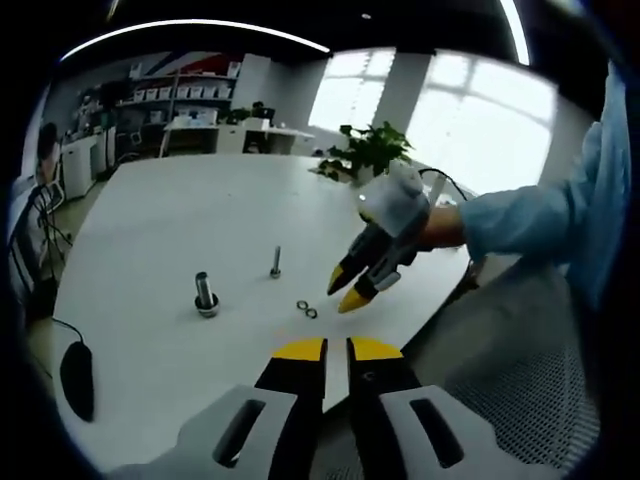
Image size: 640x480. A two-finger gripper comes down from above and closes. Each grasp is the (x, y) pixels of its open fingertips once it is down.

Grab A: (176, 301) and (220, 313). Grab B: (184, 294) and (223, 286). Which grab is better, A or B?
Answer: B

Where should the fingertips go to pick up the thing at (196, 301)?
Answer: [[189, 296], [219, 288]]

